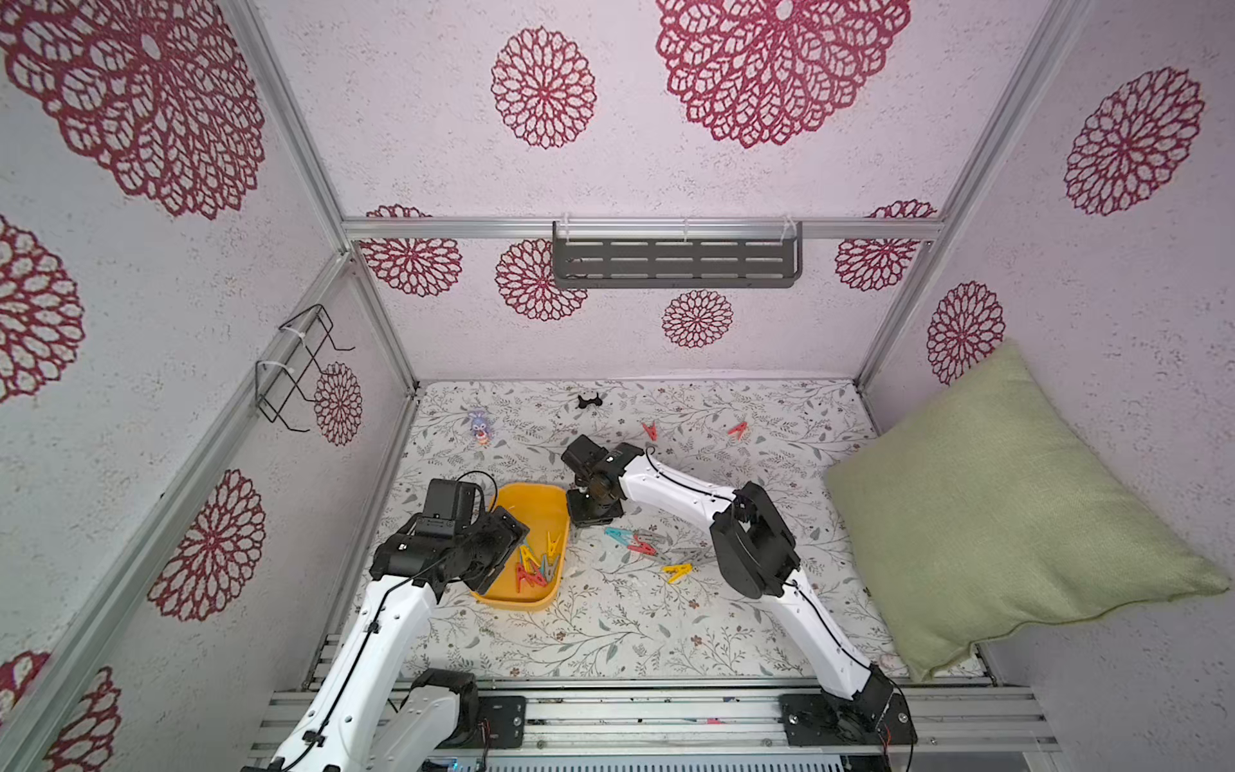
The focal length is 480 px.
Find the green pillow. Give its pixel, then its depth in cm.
(985, 504), 70.7 cm
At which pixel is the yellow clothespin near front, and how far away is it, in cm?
(676, 572), 91.3 cm
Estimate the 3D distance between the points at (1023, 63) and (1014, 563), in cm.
77.5
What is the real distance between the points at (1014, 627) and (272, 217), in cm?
130.0
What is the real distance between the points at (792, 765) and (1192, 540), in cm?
58.6
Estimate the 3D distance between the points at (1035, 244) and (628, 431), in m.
0.81
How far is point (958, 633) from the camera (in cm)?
72.3
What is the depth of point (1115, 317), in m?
0.66
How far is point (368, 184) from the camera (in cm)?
89.9
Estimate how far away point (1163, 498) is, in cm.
60.1
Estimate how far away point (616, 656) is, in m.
0.82
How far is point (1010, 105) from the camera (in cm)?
78.3
